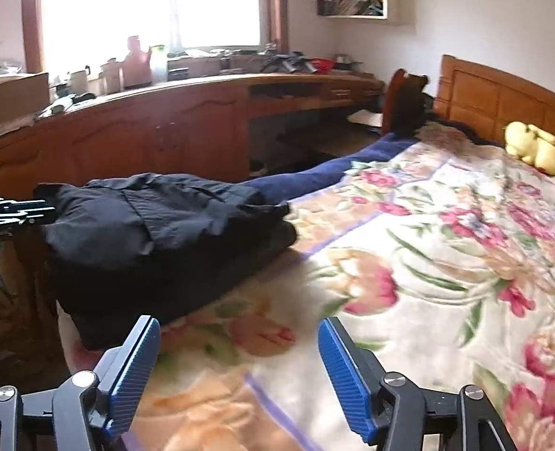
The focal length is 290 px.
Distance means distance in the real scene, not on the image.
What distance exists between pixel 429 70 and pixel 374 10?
493mm

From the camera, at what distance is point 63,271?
277 mm

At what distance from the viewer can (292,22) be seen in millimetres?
1638

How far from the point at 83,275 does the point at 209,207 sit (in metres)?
0.209

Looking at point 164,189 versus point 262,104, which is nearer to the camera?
point 164,189

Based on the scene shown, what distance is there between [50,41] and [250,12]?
1123 mm

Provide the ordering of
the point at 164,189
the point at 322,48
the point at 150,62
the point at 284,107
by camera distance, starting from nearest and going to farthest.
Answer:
the point at 164,189, the point at 150,62, the point at 284,107, the point at 322,48

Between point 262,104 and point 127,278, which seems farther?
point 262,104

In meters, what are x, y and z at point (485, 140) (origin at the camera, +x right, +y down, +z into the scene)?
(1.184, -0.492, 1.336)

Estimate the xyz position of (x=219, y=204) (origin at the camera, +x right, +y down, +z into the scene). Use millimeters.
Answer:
(-85, -32, 437)

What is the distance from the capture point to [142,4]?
41.43 inches

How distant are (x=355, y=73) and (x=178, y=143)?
4.752ft

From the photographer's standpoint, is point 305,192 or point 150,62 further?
point 150,62

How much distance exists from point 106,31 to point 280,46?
1.039 m

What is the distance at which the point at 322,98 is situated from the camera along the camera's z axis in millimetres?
1546

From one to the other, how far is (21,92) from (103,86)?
40.7cm

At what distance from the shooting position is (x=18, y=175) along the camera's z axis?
57.9 cm

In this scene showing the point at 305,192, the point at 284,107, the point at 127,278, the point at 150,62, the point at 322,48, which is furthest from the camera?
the point at 322,48

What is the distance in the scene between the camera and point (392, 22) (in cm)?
150.8

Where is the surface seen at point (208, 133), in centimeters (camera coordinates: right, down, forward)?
(-25.7, -35.8, 109.8)

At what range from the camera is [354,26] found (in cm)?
167.7

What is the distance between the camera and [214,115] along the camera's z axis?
42.66 inches

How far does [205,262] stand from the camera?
0.375 m
